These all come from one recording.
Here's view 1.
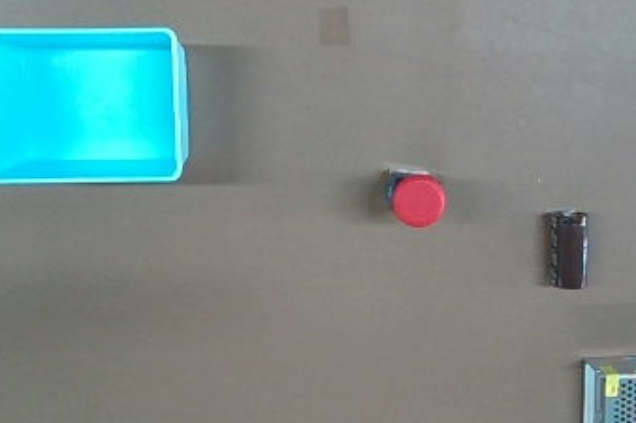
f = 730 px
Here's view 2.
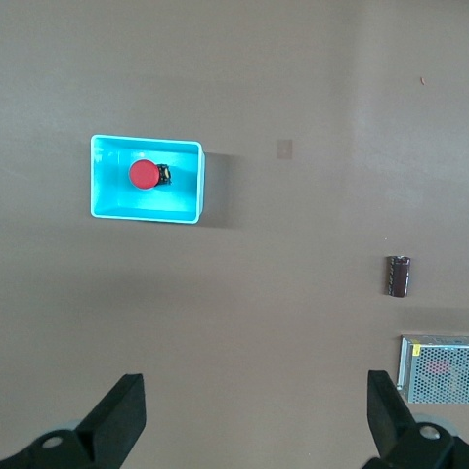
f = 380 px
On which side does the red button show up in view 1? right
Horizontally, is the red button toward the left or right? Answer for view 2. left
